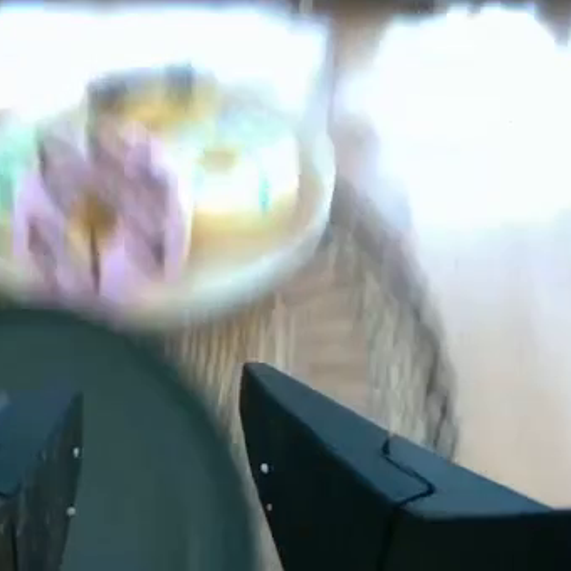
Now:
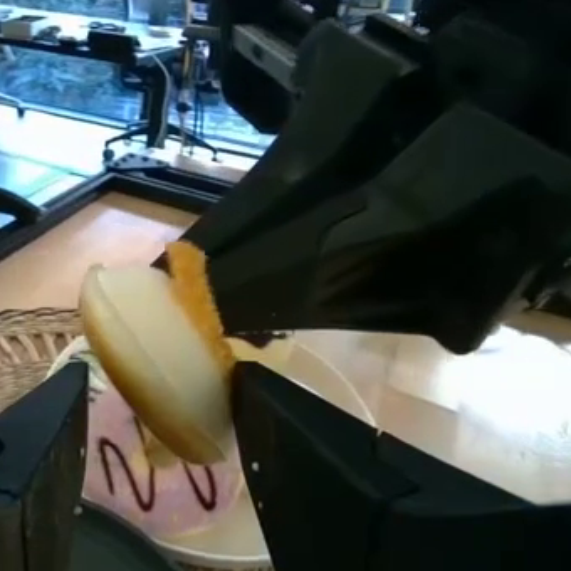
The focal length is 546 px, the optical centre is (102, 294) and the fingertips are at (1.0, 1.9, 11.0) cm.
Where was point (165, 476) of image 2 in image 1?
[110, 244]
